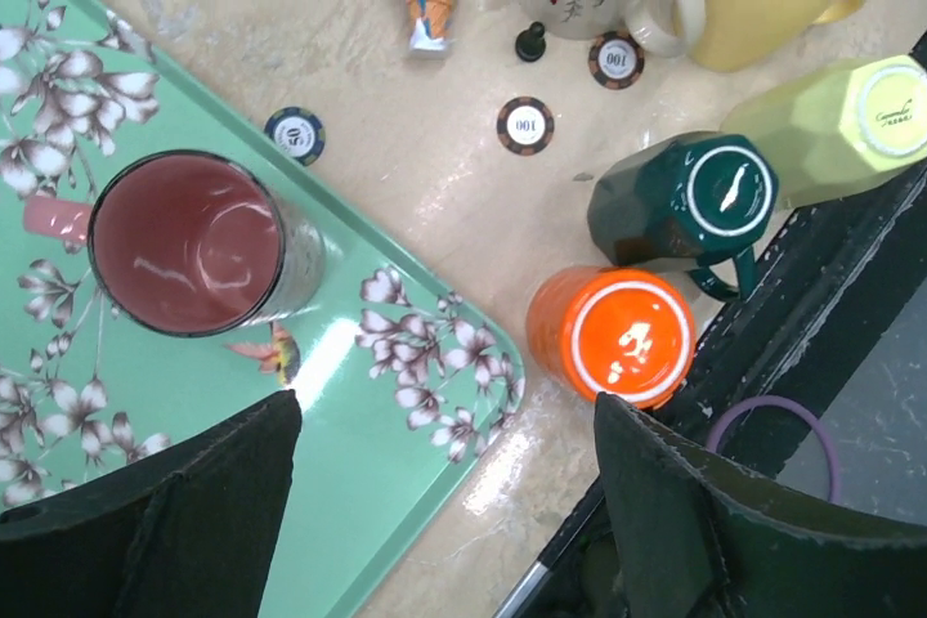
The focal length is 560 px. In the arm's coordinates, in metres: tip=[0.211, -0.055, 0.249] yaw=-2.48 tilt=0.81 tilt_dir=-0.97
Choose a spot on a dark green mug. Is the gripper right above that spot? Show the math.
Dark green mug: pixel (681, 205)
Where the gripper would land: (440, 338)
Offset right in the picture ≈ 0.124 m
Offset up in the picture ≈ 0.077 m
Picture right, in the arm's axes = (cos(yaw), sin(yaw)) = (cos(-2.48), sin(-2.48)) = (-0.789, -0.614)
Picture up, in the arm's axes = (-sin(yaw), cos(yaw)) = (0.614, -0.789)
Move = offset right × picture right + offset up × picture up = 0.124 × (-0.789, -0.614) + 0.077 × (0.614, -0.789) = (-0.051, -0.137) m
Goal = tip + move = (0.211, -0.055) + (-0.051, -0.137) = (0.160, -0.192) m
Length of the move = √((-0.051)² + (-0.137)²) = 0.146 m
Lined up (within 0.02 m)? 0.146 ≥ 0.02, so no
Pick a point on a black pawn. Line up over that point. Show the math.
Black pawn: pixel (529, 45)
Where the gripper would land: (440, 338)
Offset right in the picture ≈ 0.060 m
Offset up in the picture ≈ 0.199 m
Picture right, in the arm's axes = (cos(yaw), sin(yaw)) = (cos(-2.48), sin(-2.48)) = (-0.789, -0.614)
Picture up, in the arm's axes = (-sin(yaw), cos(yaw)) = (0.614, -0.789)
Move = offset right × picture right + offset up × picture up = 0.060 × (-0.789, -0.614) + 0.199 × (0.614, -0.789) = (0.075, -0.194) m
Goal = tip + move = (0.211, -0.055) + (0.075, -0.194) = (0.286, -0.249) m
Length of the move = √(0.075² + (-0.194)²) = 0.208 m
Already lined up (within 0.02 m)? 0.208 ≥ 0.02, so no
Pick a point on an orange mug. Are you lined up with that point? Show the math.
Orange mug: pixel (609, 314)
Where the gripper would land: (440, 338)
Offset right in the picture ≈ 0.095 m
Offset up in the picture ≈ 0.019 m
Picture right, in the arm's axes = (cos(yaw), sin(yaw)) = (cos(-2.48), sin(-2.48)) = (-0.789, -0.614)
Picture up, in the arm's axes = (-sin(yaw), cos(yaw)) = (0.614, -0.789)
Move = offset right × picture right + offset up × picture up = 0.095 × (-0.789, -0.614) + 0.019 × (0.614, -0.789) = (-0.063, -0.073) m
Goal = tip + move = (0.211, -0.055) + (-0.063, -0.073) = (0.148, -0.128) m
Length of the move = √((-0.063)² + (-0.073)²) = 0.096 m
Lined up (within 0.02 m)? 0.096 ≥ 0.02, so no
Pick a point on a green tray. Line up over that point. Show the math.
Green tray: pixel (67, 393)
Where the gripper would land: (440, 338)
Offset right in the picture ≈ -0.246 m
Offset up in the picture ≈ -0.036 m
Picture right, in the arm's axes = (cos(yaw), sin(yaw)) = (cos(-2.48), sin(-2.48)) = (-0.789, -0.614)
Picture up, in the arm's axes = (-sin(yaw), cos(yaw)) = (0.614, -0.789)
Move = offset right × picture right + offset up × picture up = -0.246 × (-0.789, -0.614) + (-0.036) × (0.614, -0.789) = (0.172, 0.179) m
Goal = tip + move = (0.211, -0.055) + (0.172, 0.179) = (0.383, 0.124) m
Length of the move = √(0.172² + 0.179²) = 0.248 m
Already lined up (within 0.02 m)? 0.248 ≥ 0.02, so no
